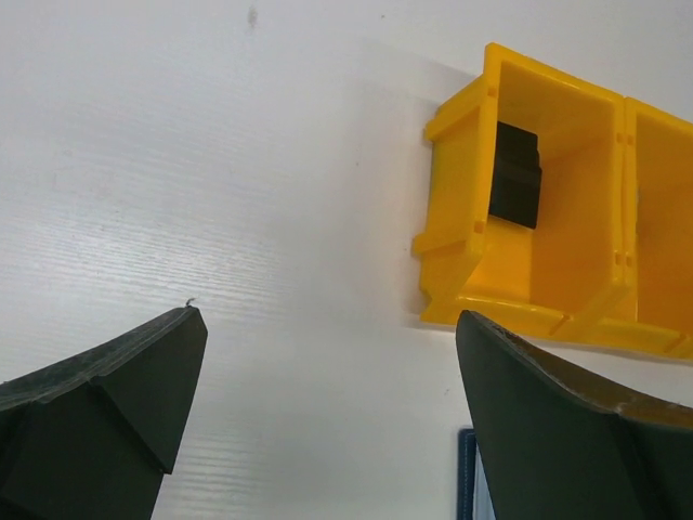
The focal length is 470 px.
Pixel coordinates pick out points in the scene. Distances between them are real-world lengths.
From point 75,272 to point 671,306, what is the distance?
45.0 cm

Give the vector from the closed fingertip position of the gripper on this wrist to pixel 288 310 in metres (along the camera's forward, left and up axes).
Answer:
(0.162, 0.033, -0.015)

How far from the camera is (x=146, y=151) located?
0.293 m

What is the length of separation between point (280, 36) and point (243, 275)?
0.574 feet

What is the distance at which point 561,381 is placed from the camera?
8.6 cm

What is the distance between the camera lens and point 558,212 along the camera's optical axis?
0.371 meters

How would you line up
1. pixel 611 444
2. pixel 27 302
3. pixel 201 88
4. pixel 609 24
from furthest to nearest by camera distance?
pixel 609 24 → pixel 201 88 → pixel 27 302 → pixel 611 444

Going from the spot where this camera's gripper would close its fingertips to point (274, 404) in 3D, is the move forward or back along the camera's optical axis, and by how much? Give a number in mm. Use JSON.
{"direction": "forward", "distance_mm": 150}

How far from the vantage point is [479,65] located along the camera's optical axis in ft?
1.308

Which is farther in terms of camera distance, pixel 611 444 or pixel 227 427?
pixel 227 427

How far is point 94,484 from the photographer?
0.279 feet

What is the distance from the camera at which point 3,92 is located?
0.269 metres

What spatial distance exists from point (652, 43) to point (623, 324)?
0.323 metres

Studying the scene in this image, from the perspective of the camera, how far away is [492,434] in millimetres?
110

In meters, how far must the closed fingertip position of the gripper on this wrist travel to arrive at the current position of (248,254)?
0.169

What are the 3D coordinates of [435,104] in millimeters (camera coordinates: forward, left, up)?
(377, -71, 124)

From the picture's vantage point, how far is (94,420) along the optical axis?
3.35 inches

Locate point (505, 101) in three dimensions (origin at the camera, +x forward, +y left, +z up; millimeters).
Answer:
(344, -116, 116)

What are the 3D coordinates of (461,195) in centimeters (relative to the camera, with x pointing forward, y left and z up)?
(30.4, -7.4, 4.1)

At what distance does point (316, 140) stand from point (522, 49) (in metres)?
0.222

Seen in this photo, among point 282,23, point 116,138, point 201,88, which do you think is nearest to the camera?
point 116,138

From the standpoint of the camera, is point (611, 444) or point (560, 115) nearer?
point (611, 444)

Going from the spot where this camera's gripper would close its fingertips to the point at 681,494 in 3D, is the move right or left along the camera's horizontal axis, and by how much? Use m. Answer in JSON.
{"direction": "right", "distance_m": 0.044}

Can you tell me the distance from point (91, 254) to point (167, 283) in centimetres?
4.6

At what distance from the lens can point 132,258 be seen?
28.1 cm

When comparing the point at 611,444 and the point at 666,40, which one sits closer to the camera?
the point at 611,444

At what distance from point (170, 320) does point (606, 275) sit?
294 mm
